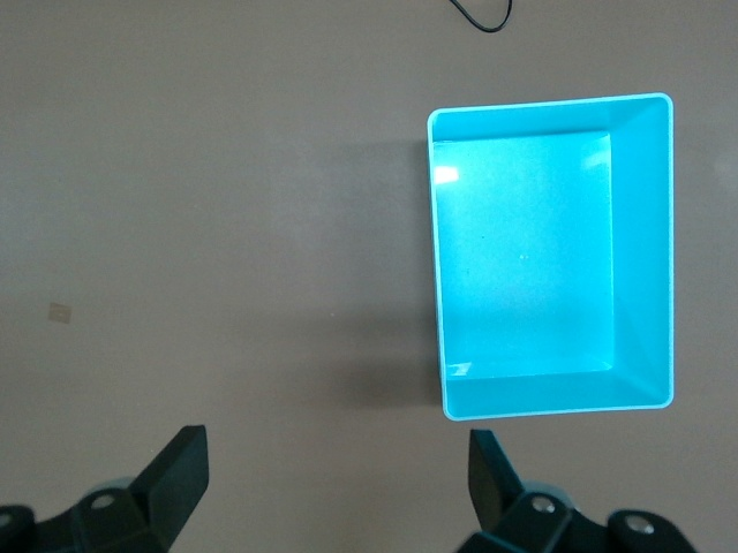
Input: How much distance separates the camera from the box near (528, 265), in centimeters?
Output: ~54.9 centimeters
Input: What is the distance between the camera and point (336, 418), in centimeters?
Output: ~57.4 centimeters
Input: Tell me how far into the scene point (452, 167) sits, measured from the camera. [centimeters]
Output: ~54.0 centimeters
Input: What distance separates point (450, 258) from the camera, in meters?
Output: ~0.551 meters
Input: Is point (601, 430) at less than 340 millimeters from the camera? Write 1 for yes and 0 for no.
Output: 0
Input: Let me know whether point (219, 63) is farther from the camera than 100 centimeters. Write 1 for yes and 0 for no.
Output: 0
